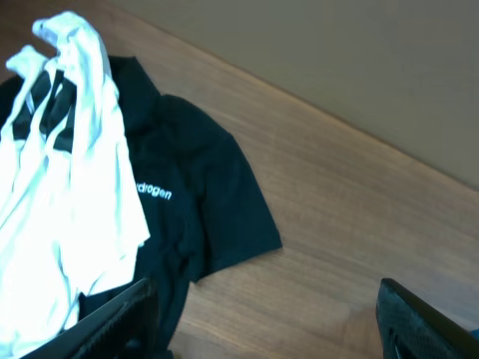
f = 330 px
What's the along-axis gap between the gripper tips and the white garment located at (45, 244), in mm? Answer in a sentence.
The approach depth from the fingertips to the white garment located at (45, 244) is about 200 mm.

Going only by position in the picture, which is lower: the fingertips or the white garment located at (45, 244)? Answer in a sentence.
In the picture, the fingertips appear lower than the white garment located at (45, 244).

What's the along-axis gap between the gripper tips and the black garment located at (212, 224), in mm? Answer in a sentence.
The approach depth from the fingertips to the black garment located at (212, 224) is about 278 mm.

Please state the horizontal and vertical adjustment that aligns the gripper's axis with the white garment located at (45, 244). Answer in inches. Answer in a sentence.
To center the white garment located at (45, 244) on the tool axis, the gripper moves 9.3 in left and 5.4 in down.

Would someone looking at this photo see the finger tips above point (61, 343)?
Yes.

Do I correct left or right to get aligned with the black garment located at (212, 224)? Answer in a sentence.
The black garment located at (212, 224) is positioned to the gripper's left.

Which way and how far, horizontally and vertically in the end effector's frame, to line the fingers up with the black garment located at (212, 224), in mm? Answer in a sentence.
The in-plane displacement from the gripper axis to the black garment located at (212, 224) amounts to 76 mm left and 163 mm down.

